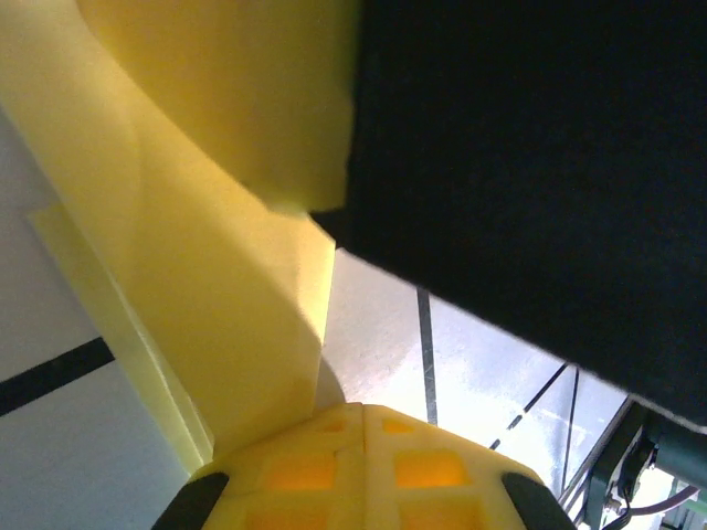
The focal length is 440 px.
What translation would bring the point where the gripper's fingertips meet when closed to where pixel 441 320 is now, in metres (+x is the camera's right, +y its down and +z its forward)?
(0.021, -0.021, 0.015)

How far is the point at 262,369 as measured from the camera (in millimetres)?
75

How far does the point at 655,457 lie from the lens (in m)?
0.302

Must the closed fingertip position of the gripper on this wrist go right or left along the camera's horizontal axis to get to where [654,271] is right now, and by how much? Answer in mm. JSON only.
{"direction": "right", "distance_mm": 16}

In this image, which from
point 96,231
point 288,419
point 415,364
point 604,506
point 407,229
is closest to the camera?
point 407,229

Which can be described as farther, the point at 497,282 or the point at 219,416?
the point at 219,416

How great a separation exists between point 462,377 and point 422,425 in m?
0.047

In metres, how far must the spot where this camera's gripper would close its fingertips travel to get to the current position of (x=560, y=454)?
0.167

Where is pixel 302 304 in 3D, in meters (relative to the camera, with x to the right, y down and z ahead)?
(-0.009, 0.006, 0.077)

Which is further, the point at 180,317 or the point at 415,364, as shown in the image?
the point at 415,364

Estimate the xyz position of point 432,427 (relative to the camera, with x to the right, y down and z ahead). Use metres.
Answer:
(0.015, 0.029, 0.079)

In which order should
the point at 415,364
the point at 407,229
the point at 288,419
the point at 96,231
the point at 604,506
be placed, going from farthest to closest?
the point at 604,506
the point at 415,364
the point at 288,419
the point at 96,231
the point at 407,229

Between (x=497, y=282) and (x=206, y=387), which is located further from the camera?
(x=206, y=387)

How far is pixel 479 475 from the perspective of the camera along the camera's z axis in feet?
0.209

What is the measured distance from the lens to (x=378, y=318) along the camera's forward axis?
0.301 feet

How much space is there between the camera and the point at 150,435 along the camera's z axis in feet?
0.208

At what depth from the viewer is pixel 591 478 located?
0.271 m

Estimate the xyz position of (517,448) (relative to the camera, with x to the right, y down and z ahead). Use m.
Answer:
(0.065, 0.071, 0.169)

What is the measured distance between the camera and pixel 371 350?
0.305 ft

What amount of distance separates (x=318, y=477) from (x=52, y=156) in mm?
56

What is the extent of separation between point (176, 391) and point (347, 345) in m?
0.034

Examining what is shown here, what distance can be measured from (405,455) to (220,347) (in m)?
0.035

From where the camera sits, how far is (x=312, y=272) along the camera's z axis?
0.251 feet

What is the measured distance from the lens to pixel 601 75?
0.071 feet

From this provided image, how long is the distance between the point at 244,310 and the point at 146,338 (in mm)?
15

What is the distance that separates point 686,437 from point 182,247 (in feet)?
1.171

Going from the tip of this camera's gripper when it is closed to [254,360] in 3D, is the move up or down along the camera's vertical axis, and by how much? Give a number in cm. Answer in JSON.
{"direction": "up", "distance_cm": 1.8}
